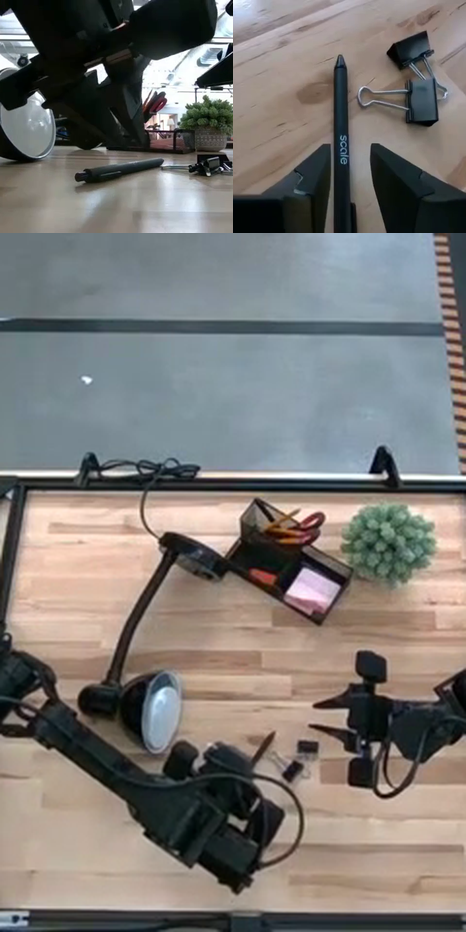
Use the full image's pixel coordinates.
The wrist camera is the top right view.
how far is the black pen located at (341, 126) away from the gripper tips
1.4 inches
